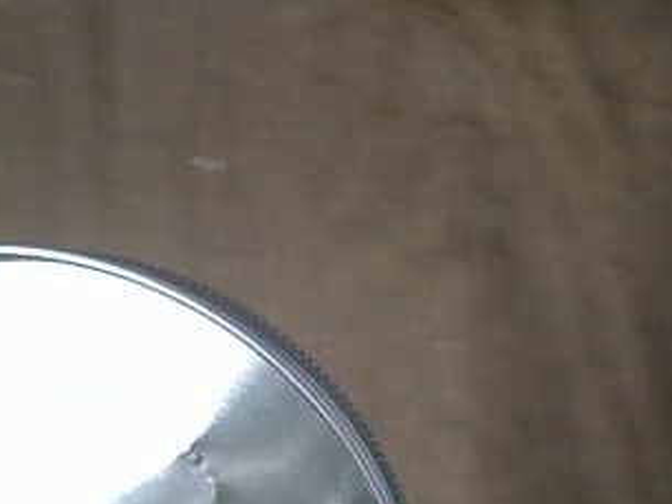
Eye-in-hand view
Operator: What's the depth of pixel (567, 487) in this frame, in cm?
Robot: 22.4 cm
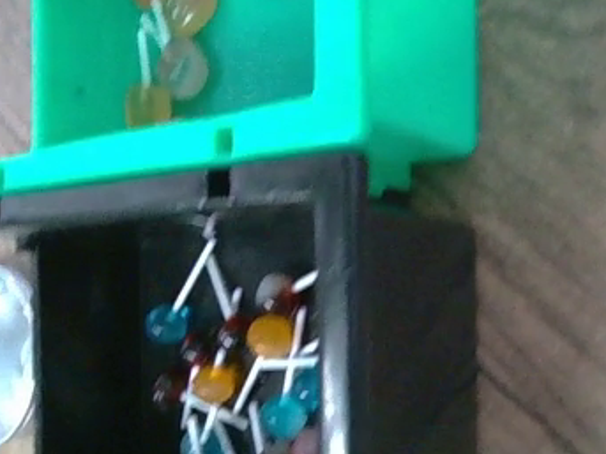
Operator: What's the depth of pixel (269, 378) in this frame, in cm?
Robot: 23.4 cm
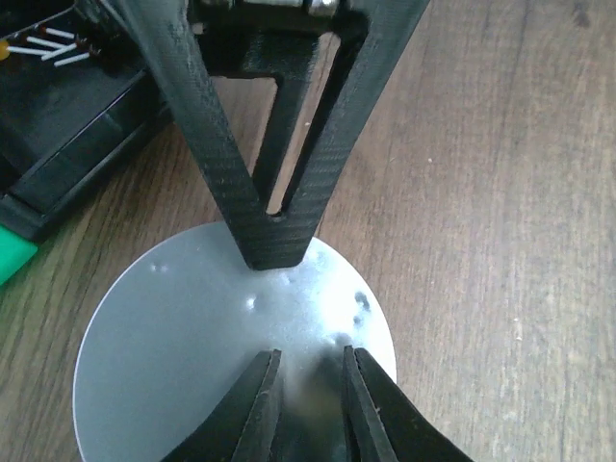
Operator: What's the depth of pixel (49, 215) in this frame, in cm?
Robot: 19.3 cm
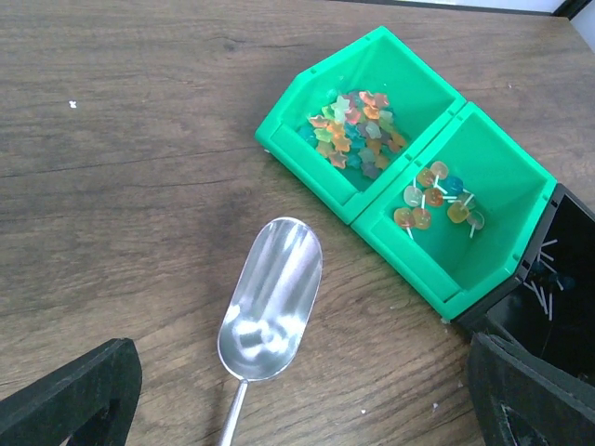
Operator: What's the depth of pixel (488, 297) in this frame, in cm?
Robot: 29.7 cm
